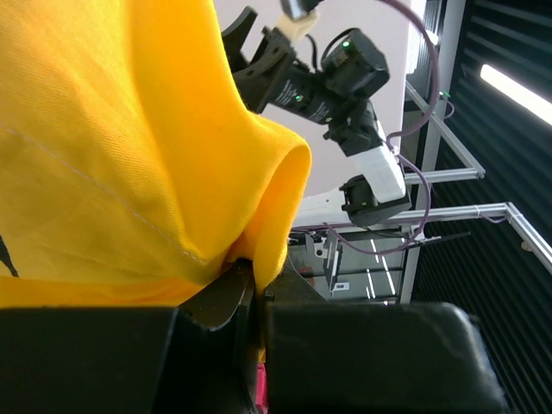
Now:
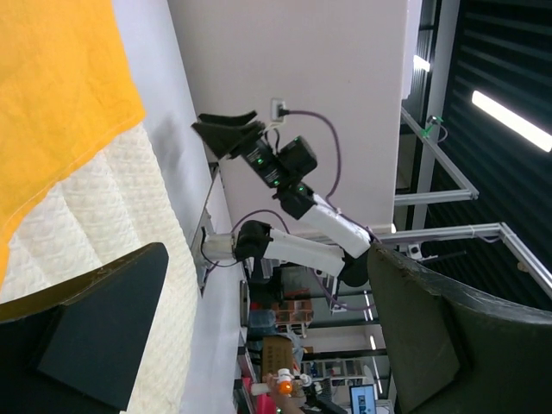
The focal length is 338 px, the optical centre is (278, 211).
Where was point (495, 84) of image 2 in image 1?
[506, 57]
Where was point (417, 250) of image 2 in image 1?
[420, 231]
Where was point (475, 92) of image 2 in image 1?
[484, 66]
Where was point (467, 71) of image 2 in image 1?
[476, 43]
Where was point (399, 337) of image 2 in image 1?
on the gripper
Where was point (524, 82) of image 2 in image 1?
[537, 54]
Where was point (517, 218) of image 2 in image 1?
[524, 199]
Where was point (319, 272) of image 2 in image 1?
[319, 253]
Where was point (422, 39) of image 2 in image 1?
[430, 9]
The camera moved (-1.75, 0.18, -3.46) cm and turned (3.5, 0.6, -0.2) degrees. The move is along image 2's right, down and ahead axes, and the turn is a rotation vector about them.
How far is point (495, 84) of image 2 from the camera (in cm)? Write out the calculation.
In image 1: (506, 57)
Lens distortion: small
With the camera's turn undone = (506, 57) rotated by (-3.5, -0.6, 0.2) degrees = (496, 83)
Parallax in x = 496 - 495 = 1 px, too small to triangulate
Depth by eye ≈ 359.1 cm
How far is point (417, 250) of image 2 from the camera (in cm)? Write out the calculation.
In image 1: (420, 231)
Lens distortion: small
With the camera's turn undone = (420, 231) rotated by (-3.5, -0.6, 0.2) degrees = (417, 252)
Parallax in y = 252 - 250 = 2 px, too small to triangulate
Depth by eye ≈ 125.9 cm
